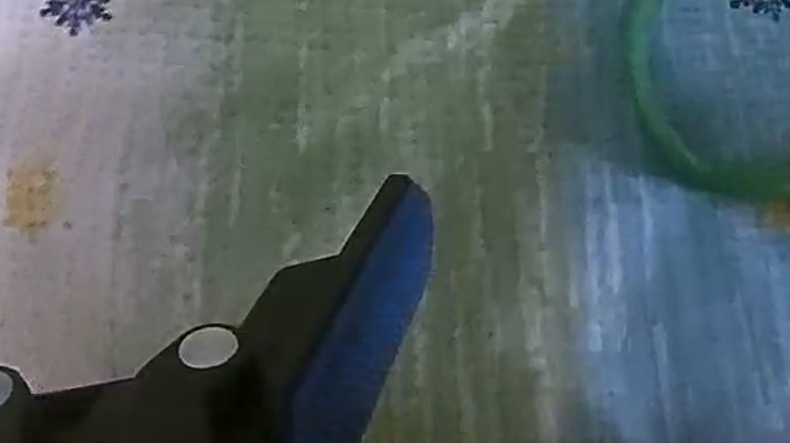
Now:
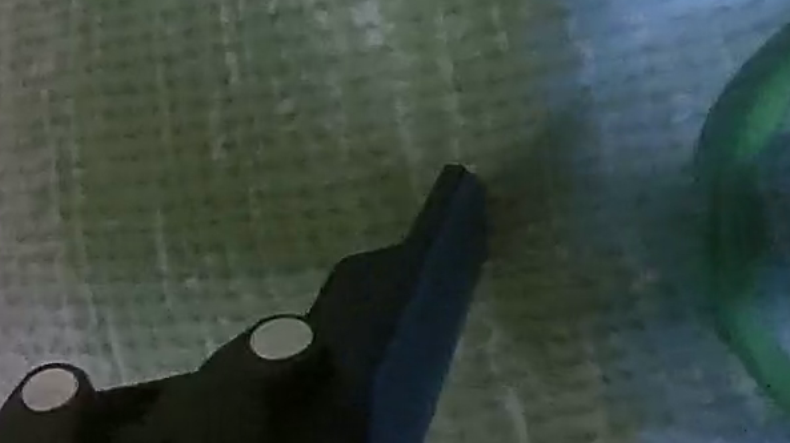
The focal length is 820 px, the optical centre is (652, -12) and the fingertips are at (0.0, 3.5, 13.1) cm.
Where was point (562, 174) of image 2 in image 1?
out of view
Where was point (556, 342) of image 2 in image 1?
[523, 81]
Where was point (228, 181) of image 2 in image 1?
out of view
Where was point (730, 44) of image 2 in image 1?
out of view
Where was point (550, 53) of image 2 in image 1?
out of view
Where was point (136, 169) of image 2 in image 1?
out of view
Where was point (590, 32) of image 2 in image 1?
out of view
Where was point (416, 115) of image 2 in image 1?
out of view
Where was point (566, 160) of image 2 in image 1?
out of view
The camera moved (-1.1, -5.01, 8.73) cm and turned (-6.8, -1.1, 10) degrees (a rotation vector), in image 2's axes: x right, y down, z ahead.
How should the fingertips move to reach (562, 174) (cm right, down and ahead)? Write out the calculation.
In image 1: out of view, so can't triangulate
Estimated depth ≈ 12.0 cm
Right of the camera = (x - centre x) × depth / focal length = (562 - 652) × 12.0 / 820 = -1.3 cm
Down from the camera = (y - centre y) × depth / focal length = (174 - (-12)) × 12.0 / 820 = 2.7 cm
From the fingertips = (right, down, depth) - fingertips = (-1.3, 2.7, 12.0) - (0.0, 3.5, 13.1) = (-1.3, -0.8, -1.1) cm
If I closed now, would that point be between the fingertips? yes
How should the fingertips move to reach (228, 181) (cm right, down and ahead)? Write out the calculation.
In image 1: out of view, so can't triangulate
Estimated depth ≈ 11.4 cm
Right of the camera ≈ -6.7 cm
Down from the camera ≈ 3.0 cm
From the fingertips = (right, down, depth) - fingertips = (-6.7, 3.0, 11.4) - (0.0, 3.5, 13.1) = (-6.7, -0.5, -1.7) cm
If I closed now, would that point be between the fingertips? no
